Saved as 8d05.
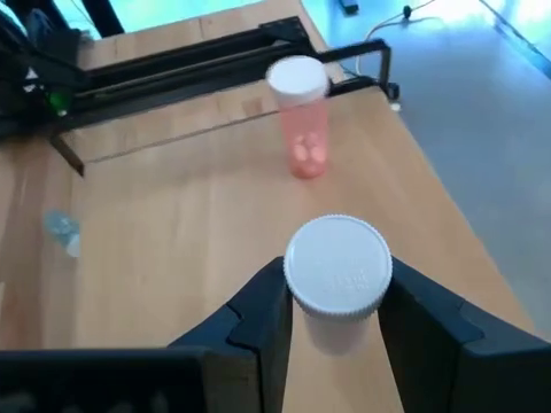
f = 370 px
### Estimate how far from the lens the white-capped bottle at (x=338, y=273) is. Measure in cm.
About 8.6cm.

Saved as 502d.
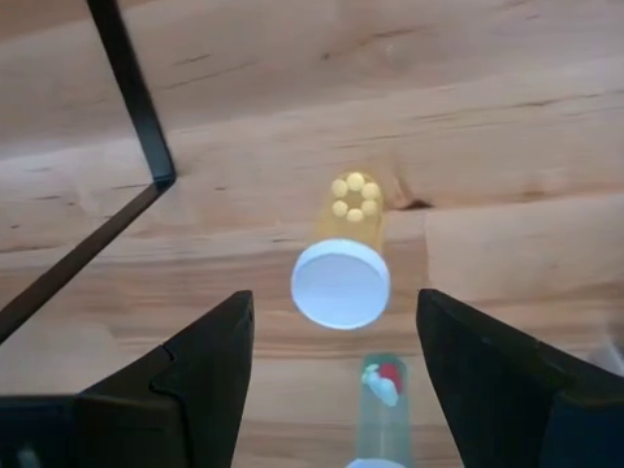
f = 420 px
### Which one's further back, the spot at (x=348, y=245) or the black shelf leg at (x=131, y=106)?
Farther: the black shelf leg at (x=131, y=106)

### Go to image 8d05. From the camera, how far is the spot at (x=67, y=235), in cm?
38.1cm.

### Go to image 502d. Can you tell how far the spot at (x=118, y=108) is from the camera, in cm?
Looks like 16.6cm.

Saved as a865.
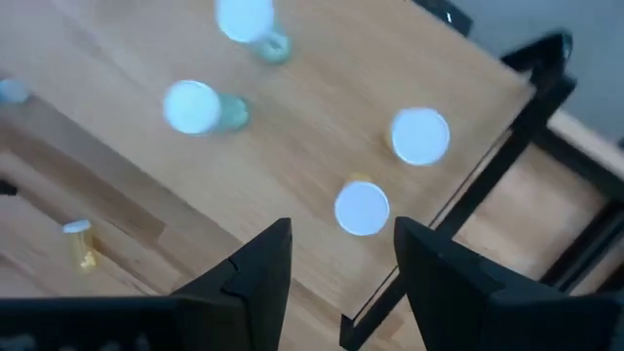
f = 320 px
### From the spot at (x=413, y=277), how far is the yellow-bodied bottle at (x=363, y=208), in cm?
Estimated: 6.4cm.

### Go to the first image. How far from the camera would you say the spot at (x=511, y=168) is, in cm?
The depth is 134.4cm.

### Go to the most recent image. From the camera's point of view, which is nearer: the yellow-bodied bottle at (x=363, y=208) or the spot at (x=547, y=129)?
Closer: the yellow-bodied bottle at (x=363, y=208)

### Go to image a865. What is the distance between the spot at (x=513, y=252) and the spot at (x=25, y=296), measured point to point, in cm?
It comes to 62.8cm.

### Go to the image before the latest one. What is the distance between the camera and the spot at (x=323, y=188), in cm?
I'd estimate 16.9cm.

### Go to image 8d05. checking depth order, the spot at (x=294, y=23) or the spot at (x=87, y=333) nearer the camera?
I'd say the spot at (x=87, y=333).

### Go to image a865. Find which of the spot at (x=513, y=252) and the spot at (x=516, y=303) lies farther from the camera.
The spot at (x=513, y=252) is deeper.

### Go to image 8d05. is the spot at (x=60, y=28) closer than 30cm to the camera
no

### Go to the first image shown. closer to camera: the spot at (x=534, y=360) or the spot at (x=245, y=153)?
The spot at (x=534, y=360) is the nearer one.

